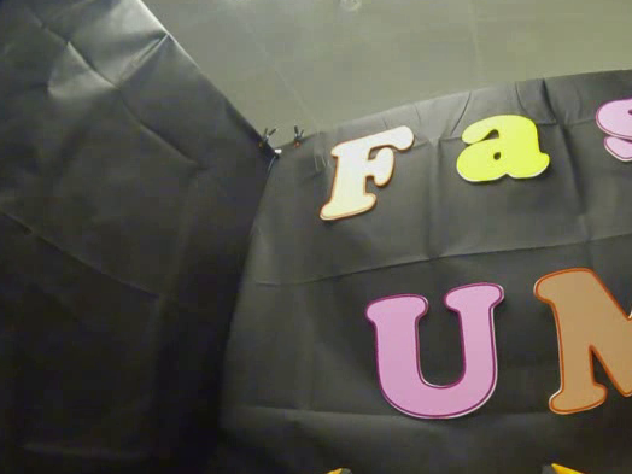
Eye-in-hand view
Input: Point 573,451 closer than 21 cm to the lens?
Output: No.
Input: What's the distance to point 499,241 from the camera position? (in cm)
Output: Approximately 70 cm.
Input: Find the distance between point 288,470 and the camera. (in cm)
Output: Approximately 74 cm.
